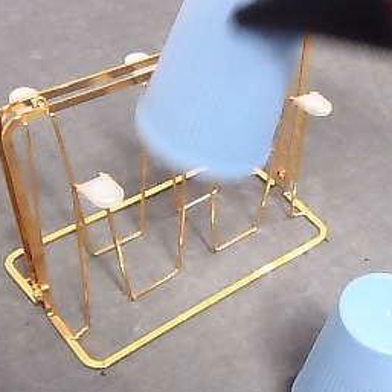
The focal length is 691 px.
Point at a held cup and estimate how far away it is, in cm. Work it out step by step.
Location: (215, 58)
Edge pixels: (167, 40), (289, 74)
Size in pixels = sqrt((289 - 167)^2 + (74 - 40)^2) = 127 px
Real size: about 5.9 cm
Distance = focal length * real size / size in pixels = 691 * 5.9 / 127 = 32.1 cm
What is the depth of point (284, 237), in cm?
59.0
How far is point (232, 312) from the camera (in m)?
0.530
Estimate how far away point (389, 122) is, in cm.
71.4
